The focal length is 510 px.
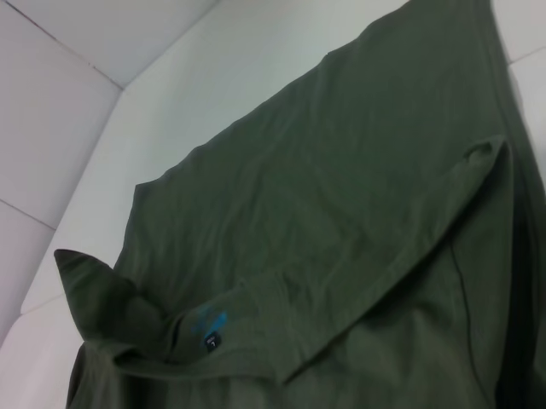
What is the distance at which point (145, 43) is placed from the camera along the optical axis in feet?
3.732

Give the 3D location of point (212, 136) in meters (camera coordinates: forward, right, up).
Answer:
(0.696, -0.088, 0.095)

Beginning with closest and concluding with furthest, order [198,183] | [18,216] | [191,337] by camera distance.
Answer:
[191,337] → [198,183] → [18,216]

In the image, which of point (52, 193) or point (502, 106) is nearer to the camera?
point (502, 106)

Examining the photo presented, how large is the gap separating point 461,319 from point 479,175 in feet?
0.304

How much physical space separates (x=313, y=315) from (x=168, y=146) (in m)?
0.509

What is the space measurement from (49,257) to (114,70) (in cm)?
47.9

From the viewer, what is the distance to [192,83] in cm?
89.6

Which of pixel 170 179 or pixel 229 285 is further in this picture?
pixel 170 179

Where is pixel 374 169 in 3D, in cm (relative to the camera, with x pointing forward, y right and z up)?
(40.8, 7.7, 3.0)

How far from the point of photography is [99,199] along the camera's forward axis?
3.031ft

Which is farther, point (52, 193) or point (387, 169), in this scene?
point (52, 193)

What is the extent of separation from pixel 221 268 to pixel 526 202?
0.932 feet

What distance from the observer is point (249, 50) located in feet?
2.543

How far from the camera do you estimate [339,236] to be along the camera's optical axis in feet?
1.286

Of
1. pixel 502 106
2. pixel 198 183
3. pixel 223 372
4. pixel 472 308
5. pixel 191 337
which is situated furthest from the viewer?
pixel 198 183

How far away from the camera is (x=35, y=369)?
28.00 inches

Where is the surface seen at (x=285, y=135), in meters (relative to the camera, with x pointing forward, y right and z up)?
(0.546, 0.008, 0.077)

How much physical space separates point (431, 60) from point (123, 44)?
34.62 inches

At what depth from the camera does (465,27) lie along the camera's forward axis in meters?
0.427

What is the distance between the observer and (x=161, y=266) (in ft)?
1.902

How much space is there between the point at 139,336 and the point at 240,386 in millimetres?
149

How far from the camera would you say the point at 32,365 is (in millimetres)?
728
